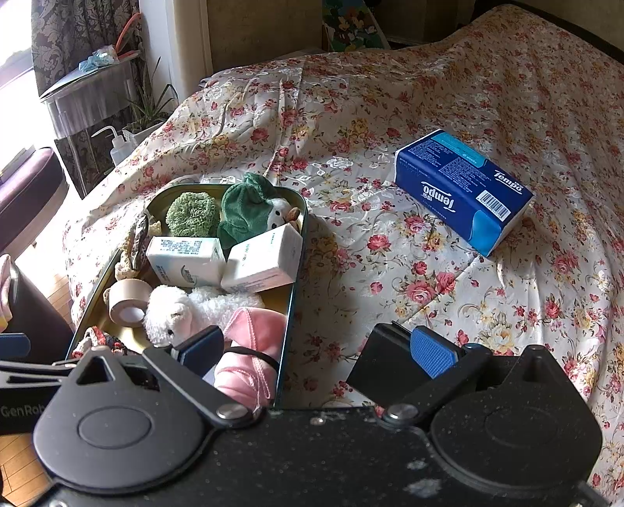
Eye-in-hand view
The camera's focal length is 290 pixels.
Q1. Identify whichever of the floral bedspread @ (390, 117) and the spot at pixel (449, 325) lies farther from the camera. Return JSON.
A1. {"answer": "floral bedspread @ (390, 117)"}

Q2. Who's farther from the camera here, the tray @ (295, 281) or the spot at pixel (545, 153)? Return JSON.
A2. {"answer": "spot at pixel (545, 153)"}

Q3. With the spot at pixel (304, 213) as zero, what's the depth of the spot at pixel (201, 66) in centimetres? Return JSON.
A3. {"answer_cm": 14.9}

